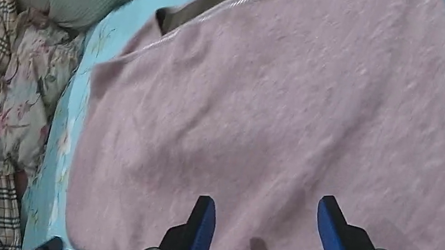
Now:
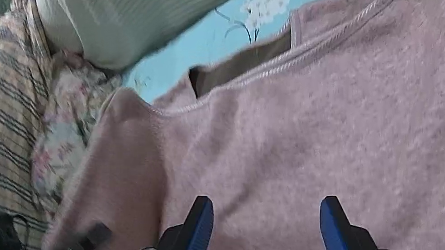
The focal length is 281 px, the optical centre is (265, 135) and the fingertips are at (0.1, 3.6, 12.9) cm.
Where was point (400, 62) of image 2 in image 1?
out of view
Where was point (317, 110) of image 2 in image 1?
[282, 26]
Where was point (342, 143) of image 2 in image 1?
[306, 52]
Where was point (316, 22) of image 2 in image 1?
out of view
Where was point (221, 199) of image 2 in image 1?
[183, 115]
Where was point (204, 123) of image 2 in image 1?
[169, 54]
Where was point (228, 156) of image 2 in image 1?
[192, 76]
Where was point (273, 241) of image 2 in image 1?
[235, 147]
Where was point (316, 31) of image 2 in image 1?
out of view
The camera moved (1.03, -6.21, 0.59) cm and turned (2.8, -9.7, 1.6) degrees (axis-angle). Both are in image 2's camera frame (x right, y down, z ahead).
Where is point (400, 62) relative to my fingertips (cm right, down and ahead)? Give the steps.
Same point in image 1: out of view, so can't triangulate
Depth ≈ 15.9 cm
Right of the camera ≈ 8.6 cm
Down from the camera ≈ -4.6 cm
Offset = (right, down, depth) - fingertips = (8.6, -4.6, 15.9) - (0.1, 3.6, 12.9) = (8.5, -8.2, 3.0) cm
Between the fingers? no
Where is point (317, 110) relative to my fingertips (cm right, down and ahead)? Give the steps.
Same point in image 1: (282, 26)
Lens distortion: too large to triangulate
Depth ≈ 19.4 cm
Right of the camera = (x - centre x) * depth / focal length = (317 - 265) * 19.4 / 281 = 3.6 cm
Down from the camera = (y - centre y) * depth / focal length = (110 - 135) * 19.4 / 281 = -1.7 cm
Offset = (right, down, depth) - fingertips = (3.6, -1.7, 19.4) - (0.1, 3.6, 12.9) = (3.5, -5.3, 6.5) cm
Between the fingers? no
